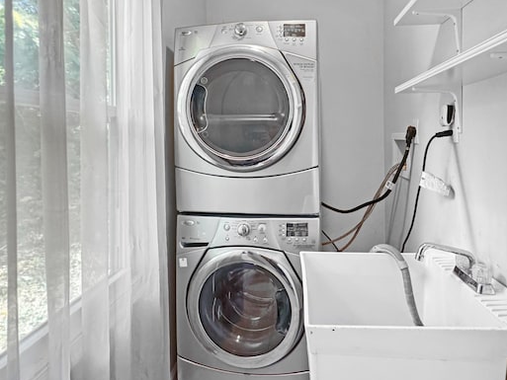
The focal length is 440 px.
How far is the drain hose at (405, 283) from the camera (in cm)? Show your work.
Endpoints: (375, 245), (423, 326)
Real size ≈ 31.3 cm
Apparent size = √((423 - 375)² + (326 - 245)²) = 94 px
Distance from the camera = focal length × real size / apparent size = 440 × 31.3 / 94 = 146.5 cm
